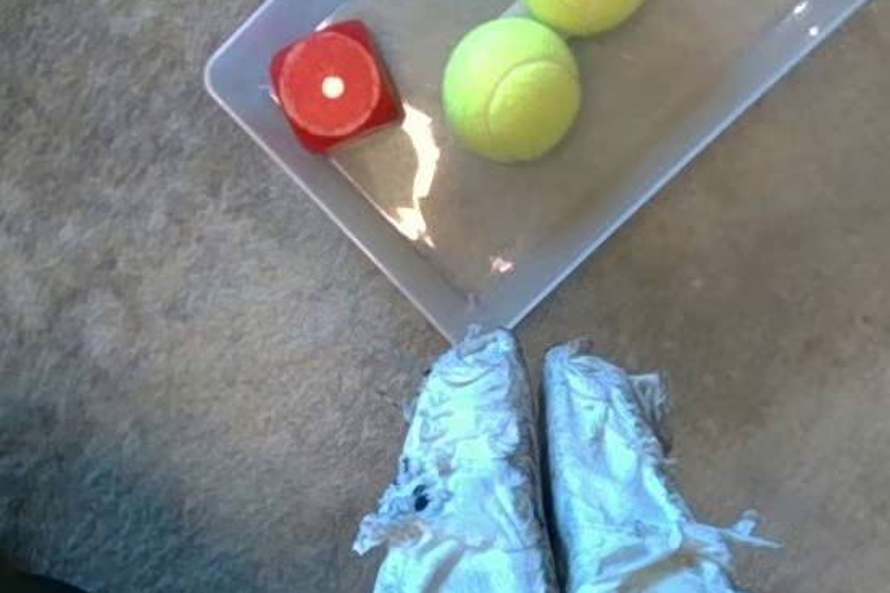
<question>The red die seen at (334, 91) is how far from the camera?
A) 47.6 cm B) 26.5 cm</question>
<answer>A)</answer>
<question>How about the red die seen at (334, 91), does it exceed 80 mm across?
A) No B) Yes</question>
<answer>A)</answer>
